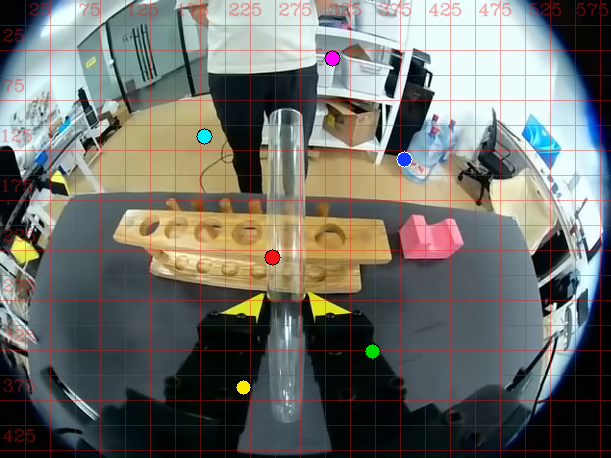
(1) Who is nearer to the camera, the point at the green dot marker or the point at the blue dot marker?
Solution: point at the green dot marker
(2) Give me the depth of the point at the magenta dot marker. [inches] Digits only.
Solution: 33.6
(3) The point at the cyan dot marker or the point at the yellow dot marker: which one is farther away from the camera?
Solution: point at the cyan dot marker
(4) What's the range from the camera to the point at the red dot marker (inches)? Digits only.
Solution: 4.2
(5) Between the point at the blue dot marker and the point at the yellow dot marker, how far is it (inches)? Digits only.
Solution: 69.5
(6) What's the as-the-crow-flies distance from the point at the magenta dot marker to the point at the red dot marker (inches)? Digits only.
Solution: 48.7
